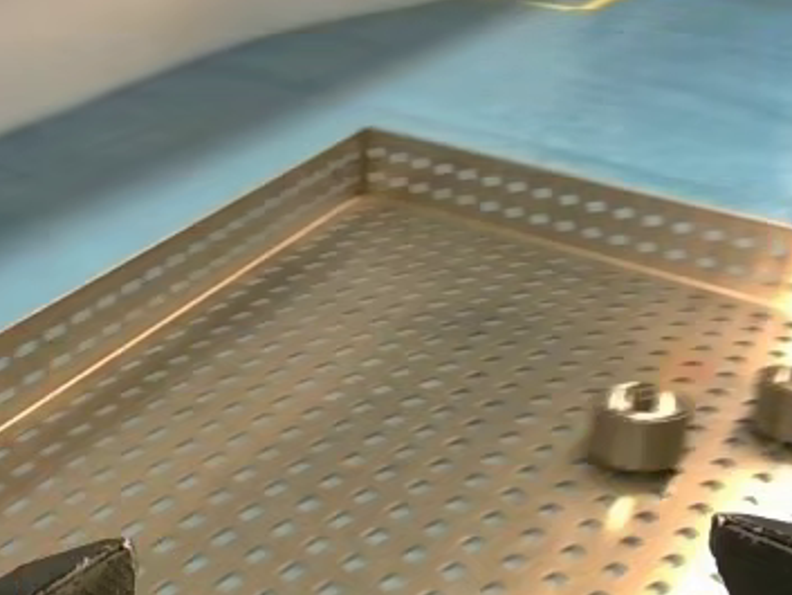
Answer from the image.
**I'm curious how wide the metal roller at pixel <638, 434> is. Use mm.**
The real width of the metal roller at pixel <638, 434> is roughly 32 mm.

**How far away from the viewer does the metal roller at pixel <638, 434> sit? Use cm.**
The z-distance from the camera to the metal roller at pixel <638, 434> is 33.1 cm.

